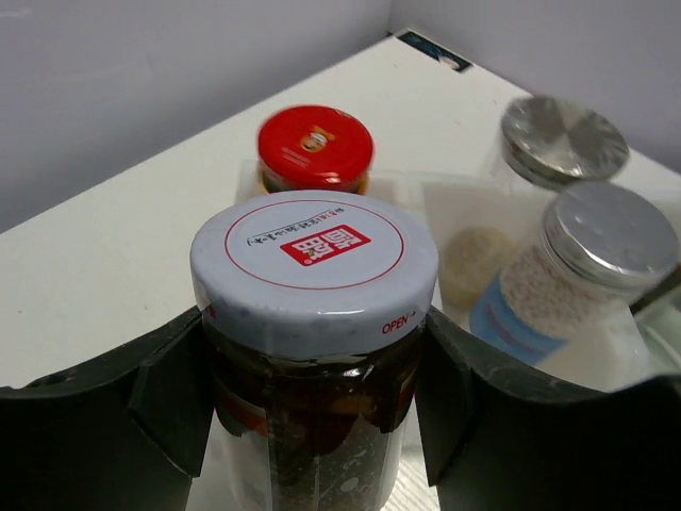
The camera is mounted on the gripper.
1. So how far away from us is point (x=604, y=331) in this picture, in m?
It's about 0.255 m away.
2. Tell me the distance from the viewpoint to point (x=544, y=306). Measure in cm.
Roughly 21.3 cm from the viewpoint.
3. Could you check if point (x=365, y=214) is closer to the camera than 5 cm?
nope
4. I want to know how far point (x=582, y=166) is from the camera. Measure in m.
About 0.213 m from the camera.
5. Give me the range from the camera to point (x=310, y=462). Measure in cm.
Depth: 10.6 cm.
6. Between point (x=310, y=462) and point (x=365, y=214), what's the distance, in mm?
Straight line: 67 mm.
